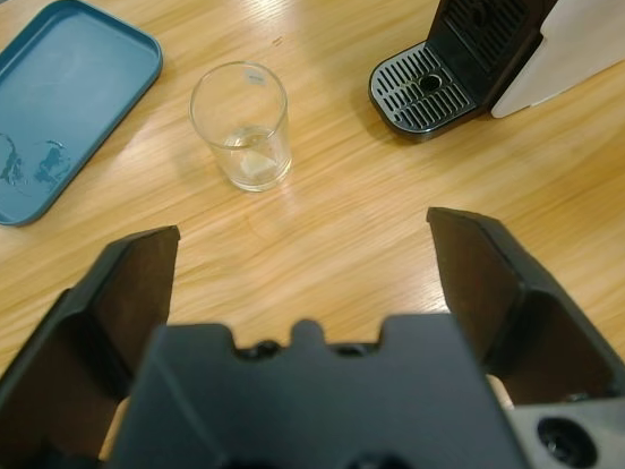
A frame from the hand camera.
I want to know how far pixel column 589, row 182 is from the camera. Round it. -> The camera is separated from pixel column 589, row 182 by 31cm.
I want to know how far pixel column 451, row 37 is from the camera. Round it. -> The camera is separated from pixel column 451, row 37 by 30cm.
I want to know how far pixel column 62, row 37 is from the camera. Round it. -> The camera is separated from pixel column 62, row 37 by 37cm.
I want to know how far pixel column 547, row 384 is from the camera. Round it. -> The camera is separated from pixel column 547, row 384 by 7cm.
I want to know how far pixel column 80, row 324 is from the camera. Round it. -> The camera is separated from pixel column 80, row 324 by 7cm.
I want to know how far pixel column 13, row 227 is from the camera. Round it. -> The camera is separated from pixel column 13, row 227 by 31cm.
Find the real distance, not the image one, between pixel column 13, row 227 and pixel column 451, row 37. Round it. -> The direct distance between pixel column 13, row 227 and pixel column 451, row 37 works out to 44cm.
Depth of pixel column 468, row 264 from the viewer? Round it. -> Relative to the camera, pixel column 468, row 264 sits at a depth of 10cm.
